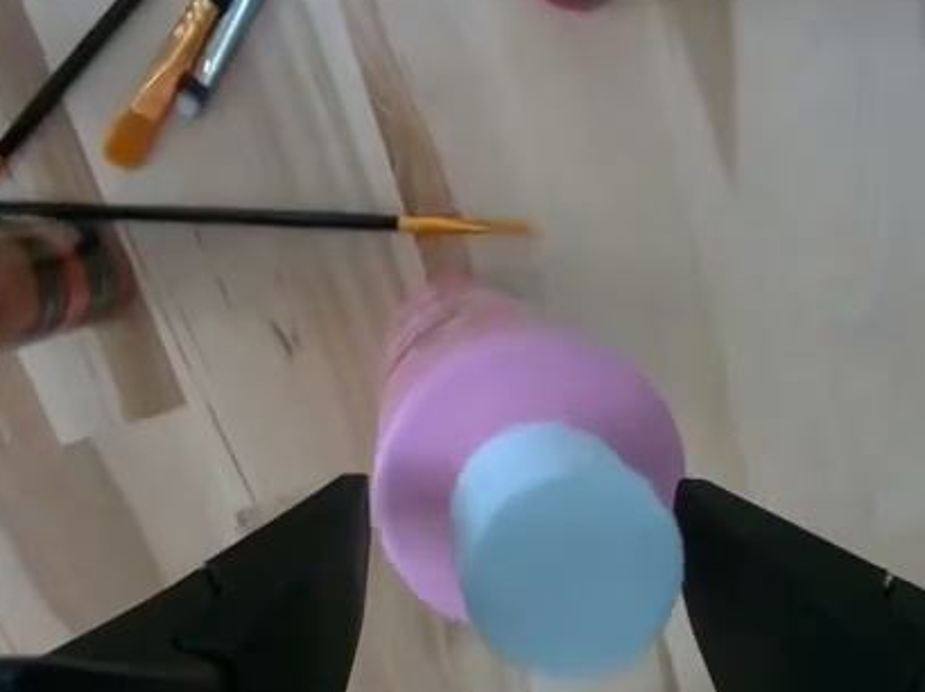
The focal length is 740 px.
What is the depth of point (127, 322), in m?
0.234
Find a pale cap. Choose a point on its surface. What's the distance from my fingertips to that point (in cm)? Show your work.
Where the fingertips would meet: pixel (527, 525), depth ≈ 11.0 cm
Pale cap: pixel (512, 473), depth ≈ 8.2 cm
Forward = object depth - fingertip depth = 8.2 - 11.0 = -2.8 cm
Right of the fingertips ≈ -0.4 cm
Down from the fingertips ≈ -1.0 cm
Distance = √(forward² + right² + down²) = √((-2.8)² + (-0.4)² + (-1.0)²) = 3.0 cm
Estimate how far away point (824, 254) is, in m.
0.249
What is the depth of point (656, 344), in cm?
25.1
